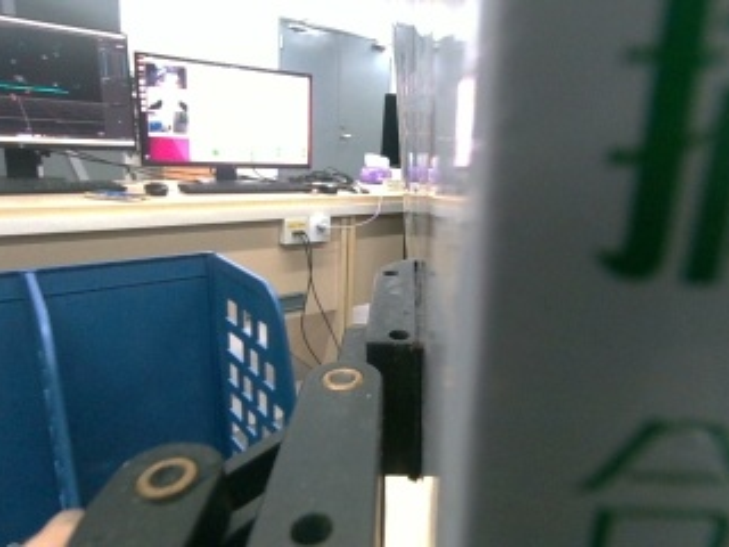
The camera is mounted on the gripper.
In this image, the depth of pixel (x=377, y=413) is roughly 75 millimetres.
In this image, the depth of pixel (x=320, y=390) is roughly 81 millimetres.
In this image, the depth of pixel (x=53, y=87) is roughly 1552 millimetres.
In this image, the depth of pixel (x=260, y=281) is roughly 231 millimetres.
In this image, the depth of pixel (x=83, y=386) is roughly 259 millimetres.
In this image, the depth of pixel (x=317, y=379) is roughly 84 millimetres.
